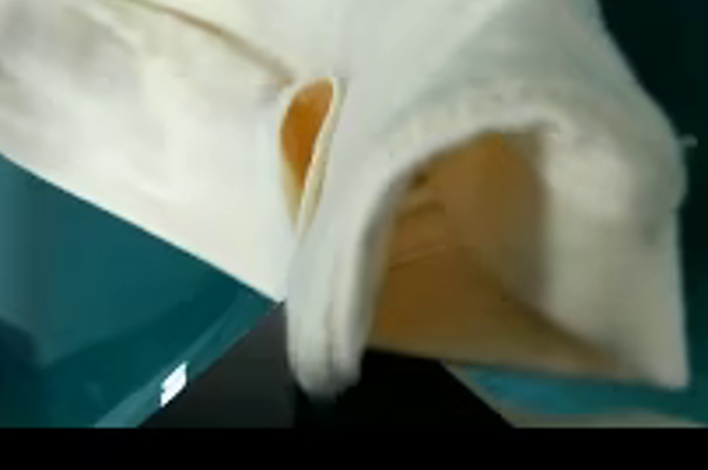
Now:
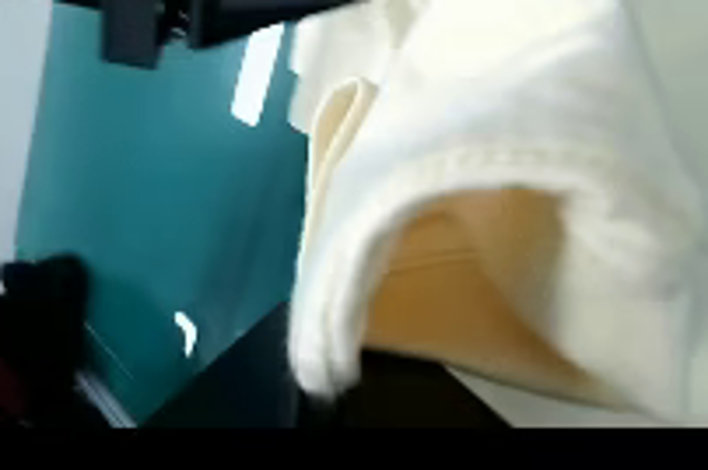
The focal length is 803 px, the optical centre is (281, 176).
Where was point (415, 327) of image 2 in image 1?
moved
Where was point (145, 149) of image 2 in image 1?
out of view
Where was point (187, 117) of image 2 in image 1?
out of view
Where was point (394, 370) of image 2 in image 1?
on the gripper
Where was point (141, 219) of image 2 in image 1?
out of view
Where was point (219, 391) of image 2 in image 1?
on the gripper
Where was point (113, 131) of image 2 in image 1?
out of view
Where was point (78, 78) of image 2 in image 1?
out of view
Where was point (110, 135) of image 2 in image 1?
out of view
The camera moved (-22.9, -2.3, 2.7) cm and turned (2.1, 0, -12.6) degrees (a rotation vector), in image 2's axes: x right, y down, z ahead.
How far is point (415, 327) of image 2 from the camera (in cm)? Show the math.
Match in image 1: it moved, so can't triangulate
Depth by eye ≈ 13.0 cm
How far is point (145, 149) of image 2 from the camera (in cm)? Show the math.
Match in image 1: out of view, so can't triangulate
Depth by eye ≈ 70.8 cm
